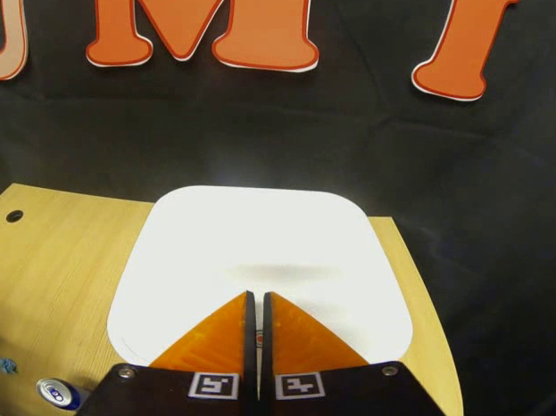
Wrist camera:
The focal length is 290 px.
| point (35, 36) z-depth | 10 in |
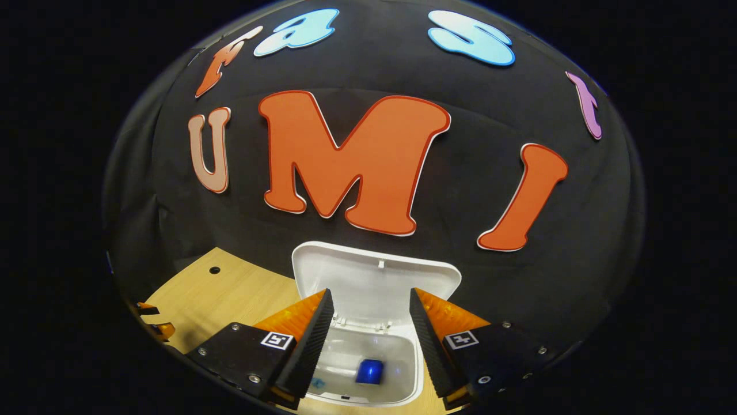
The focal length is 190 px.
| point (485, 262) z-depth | 15 in |
